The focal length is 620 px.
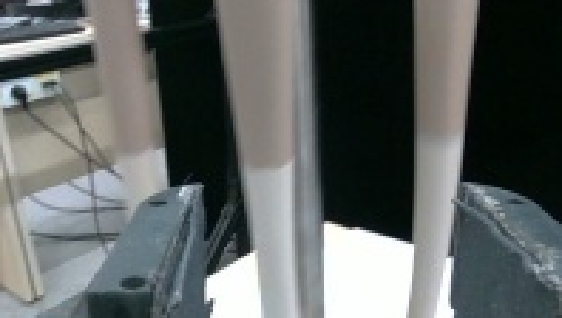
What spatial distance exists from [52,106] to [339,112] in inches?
28.49

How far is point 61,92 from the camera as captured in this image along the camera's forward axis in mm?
1552

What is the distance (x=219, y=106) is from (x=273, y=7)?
136.2cm

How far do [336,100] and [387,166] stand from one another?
0.192 metres

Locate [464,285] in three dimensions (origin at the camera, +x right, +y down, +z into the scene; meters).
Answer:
(0.032, 0.022, 0.108)

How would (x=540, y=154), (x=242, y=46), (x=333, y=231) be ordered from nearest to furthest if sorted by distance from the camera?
(x=242, y=46) → (x=333, y=231) → (x=540, y=154)

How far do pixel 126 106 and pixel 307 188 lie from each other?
7.3cm

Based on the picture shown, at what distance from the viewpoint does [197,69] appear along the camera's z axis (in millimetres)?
1465

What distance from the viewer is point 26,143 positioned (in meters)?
1.554

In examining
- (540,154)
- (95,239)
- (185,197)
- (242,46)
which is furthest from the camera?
(95,239)

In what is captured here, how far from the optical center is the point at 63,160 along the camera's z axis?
1.639 m

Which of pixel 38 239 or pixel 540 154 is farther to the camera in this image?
pixel 38 239

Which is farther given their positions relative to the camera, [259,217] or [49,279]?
[49,279]

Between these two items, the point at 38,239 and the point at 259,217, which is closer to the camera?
the point at 259,217

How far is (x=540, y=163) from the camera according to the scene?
47.00 inches

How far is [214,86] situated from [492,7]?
653mm

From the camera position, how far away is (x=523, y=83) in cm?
117.5

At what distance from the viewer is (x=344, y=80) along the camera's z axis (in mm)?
1409

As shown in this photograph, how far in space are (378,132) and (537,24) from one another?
0.407 metres

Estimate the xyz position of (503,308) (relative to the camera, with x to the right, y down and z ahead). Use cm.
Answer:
(3.2, 2.2, 8.8)

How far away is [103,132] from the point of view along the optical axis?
168.3cm

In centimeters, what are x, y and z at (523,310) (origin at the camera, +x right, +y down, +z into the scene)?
(3.3, 2.1, 8.3)

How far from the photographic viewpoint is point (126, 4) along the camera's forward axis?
0.190 metres
